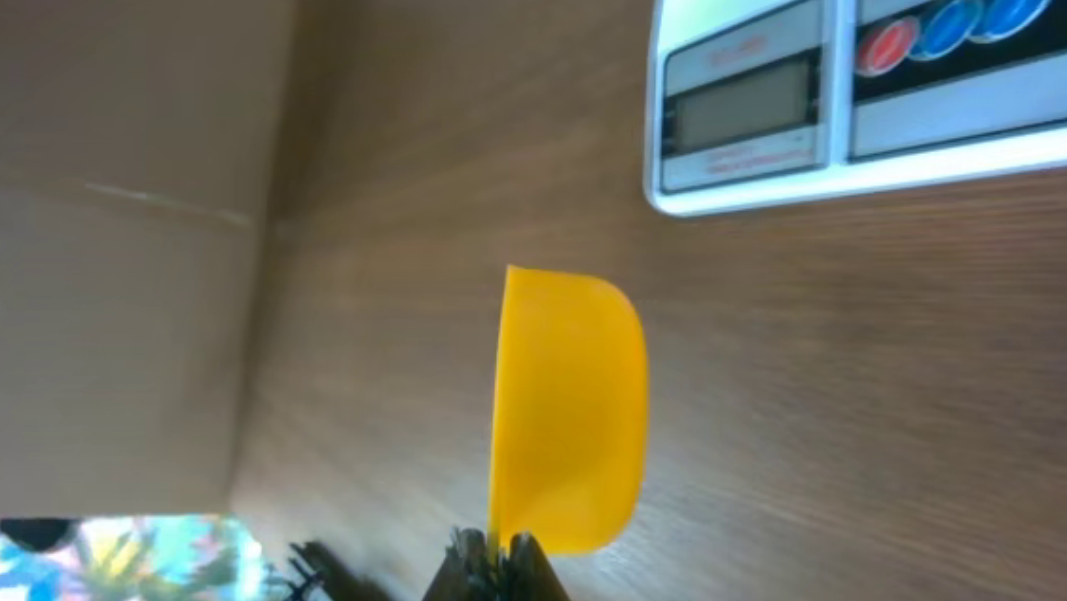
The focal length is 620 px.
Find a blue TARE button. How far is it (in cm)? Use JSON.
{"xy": [946, 36], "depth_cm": 16.5}
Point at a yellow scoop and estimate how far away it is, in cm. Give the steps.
Pixel: (571, 393)
Edges: (562, 553), (578, 275)
Apparent size = sqrt((578 - 562)**2 + (553 - 275)**2) = 278 px
True size ~ 5.4 cm
Depth = focal length * true size / apparent size = 620 * 5.4 / 278 = 12.0 cm
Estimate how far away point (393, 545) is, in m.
0.43
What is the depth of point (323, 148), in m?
0.69
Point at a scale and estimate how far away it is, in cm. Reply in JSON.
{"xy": [827, 97], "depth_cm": 19.2}
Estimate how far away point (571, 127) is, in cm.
32.4
